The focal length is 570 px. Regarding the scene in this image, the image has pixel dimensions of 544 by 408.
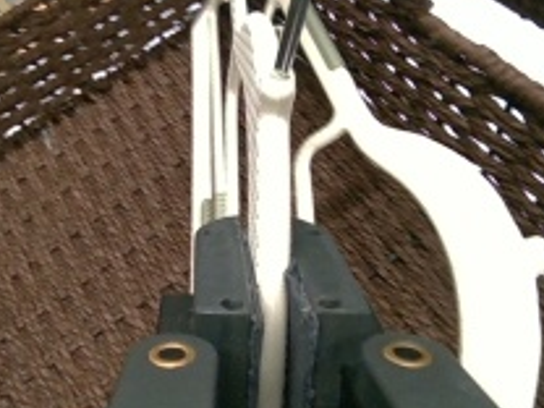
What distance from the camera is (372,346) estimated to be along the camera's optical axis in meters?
0.074

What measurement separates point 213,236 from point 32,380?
17.5 cm

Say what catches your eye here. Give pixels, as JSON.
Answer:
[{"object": "cream plastic hanger", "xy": [270, 166]}]

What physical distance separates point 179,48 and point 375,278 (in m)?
0.177

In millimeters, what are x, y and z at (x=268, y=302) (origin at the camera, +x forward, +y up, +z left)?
(91, -16, 1)

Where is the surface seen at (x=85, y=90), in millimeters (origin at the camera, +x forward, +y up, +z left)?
(314, 65, 106)

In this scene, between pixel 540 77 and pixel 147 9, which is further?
pixel 147 9

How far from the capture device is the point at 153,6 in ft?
1.013

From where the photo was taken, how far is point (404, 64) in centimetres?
23.6

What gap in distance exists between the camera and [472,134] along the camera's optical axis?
0.739 feet

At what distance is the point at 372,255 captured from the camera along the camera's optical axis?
9.55 inches

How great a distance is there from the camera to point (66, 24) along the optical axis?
0.286 meters

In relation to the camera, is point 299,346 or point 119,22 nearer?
point 299,346

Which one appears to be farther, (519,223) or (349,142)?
(349,142)

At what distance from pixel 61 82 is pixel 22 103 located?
2.4 cm

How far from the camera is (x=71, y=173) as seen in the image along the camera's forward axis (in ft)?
0.955

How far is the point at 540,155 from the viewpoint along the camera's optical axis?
20.1 cm

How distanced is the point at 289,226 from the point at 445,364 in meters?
0.034
